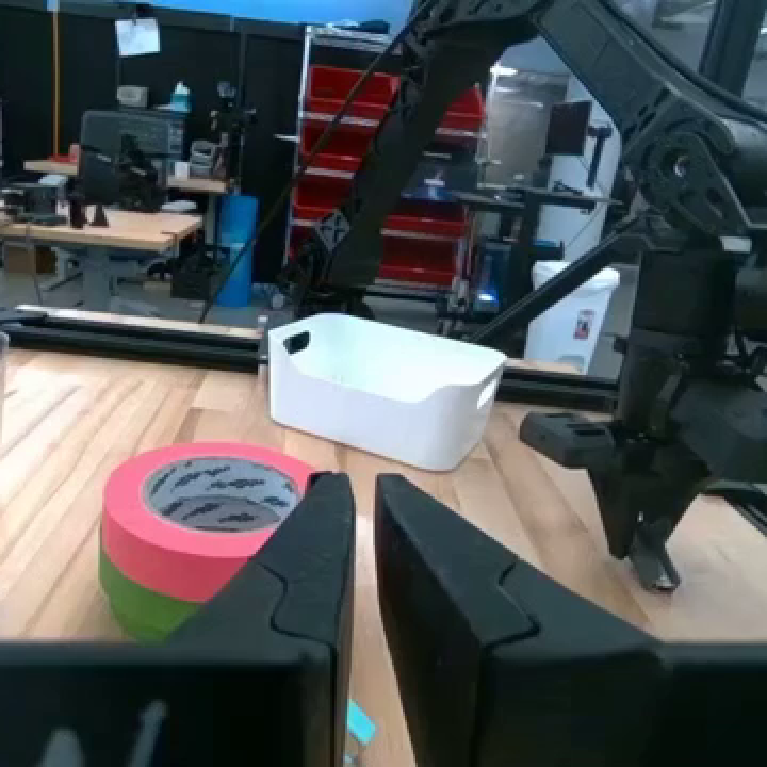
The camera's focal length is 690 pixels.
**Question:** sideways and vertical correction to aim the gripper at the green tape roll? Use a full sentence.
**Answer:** The sideways and vertical offset from the gripper's axis to the green tape roll is 8.2 cm to the left and 15.3 cm down.

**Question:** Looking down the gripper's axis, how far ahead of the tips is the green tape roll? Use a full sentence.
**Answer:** Counting only the direction the gripper points, the green tape roll is ahead of the jaw tips by 16.9 cm.

